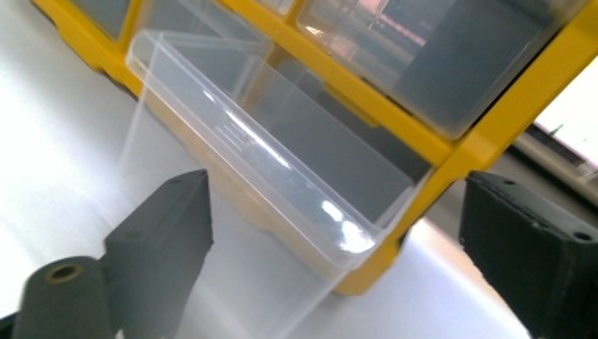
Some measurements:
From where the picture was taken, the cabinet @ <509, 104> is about 6 inches away.
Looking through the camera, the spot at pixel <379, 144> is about 8 inches away.
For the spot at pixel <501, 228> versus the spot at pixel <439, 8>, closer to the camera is the spot at pixel <501, 228>.
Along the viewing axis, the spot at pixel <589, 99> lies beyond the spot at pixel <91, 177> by 46 inches.
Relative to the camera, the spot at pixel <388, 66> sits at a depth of 7 inches.
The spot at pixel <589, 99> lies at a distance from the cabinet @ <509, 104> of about 64 inches.
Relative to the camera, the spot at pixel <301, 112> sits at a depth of 8 inches.
